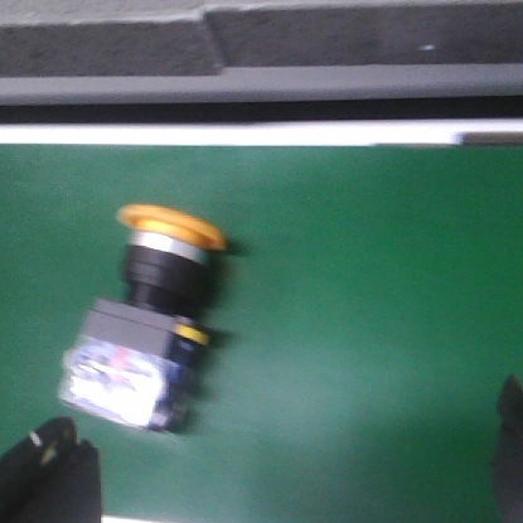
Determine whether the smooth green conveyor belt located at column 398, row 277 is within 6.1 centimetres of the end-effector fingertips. Nope
